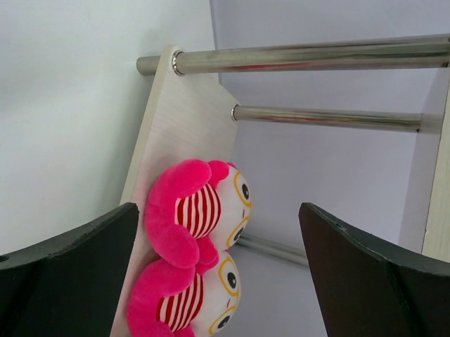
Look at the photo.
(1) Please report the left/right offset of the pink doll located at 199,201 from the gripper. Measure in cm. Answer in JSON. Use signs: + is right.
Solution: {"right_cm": -2.6}
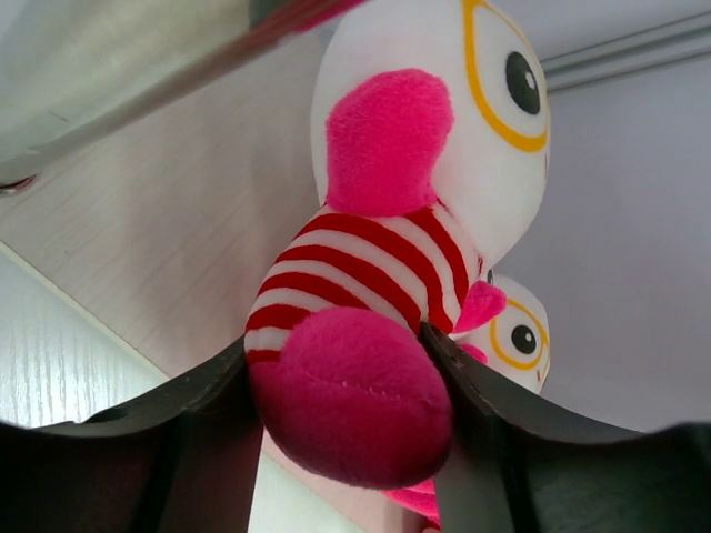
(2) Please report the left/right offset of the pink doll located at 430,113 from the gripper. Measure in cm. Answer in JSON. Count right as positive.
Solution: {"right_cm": 2.4}
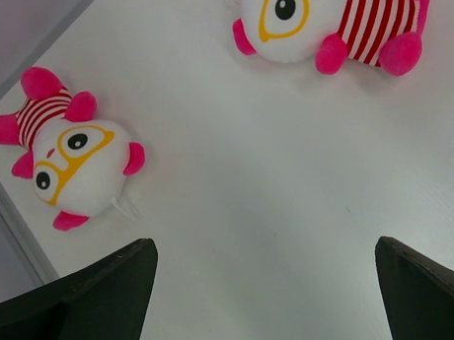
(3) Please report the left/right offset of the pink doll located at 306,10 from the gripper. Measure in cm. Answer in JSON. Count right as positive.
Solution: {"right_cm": 3.8}
